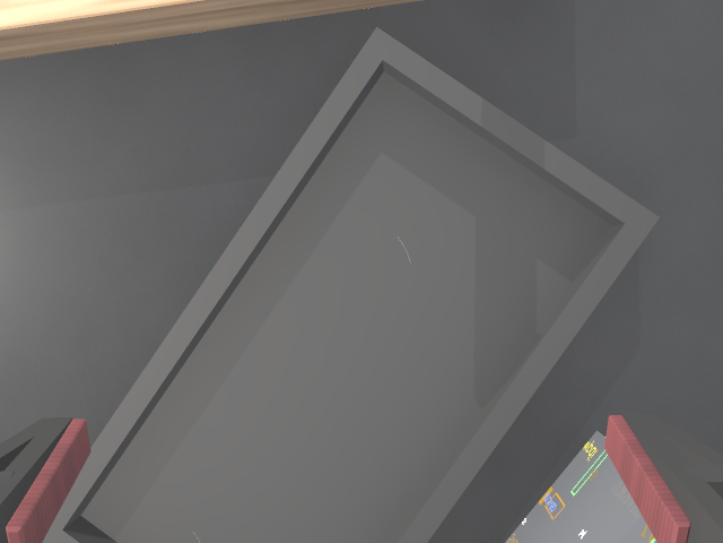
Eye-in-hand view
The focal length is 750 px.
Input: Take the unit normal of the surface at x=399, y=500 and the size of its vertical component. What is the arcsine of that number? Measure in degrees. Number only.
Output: 90
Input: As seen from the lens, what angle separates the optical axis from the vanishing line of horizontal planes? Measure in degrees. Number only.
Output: 87
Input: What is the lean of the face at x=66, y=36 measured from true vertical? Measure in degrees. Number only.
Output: 0
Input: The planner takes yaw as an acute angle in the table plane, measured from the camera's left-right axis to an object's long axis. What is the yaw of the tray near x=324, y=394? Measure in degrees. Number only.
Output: 55
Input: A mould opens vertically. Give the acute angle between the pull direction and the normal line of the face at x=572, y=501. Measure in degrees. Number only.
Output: 90
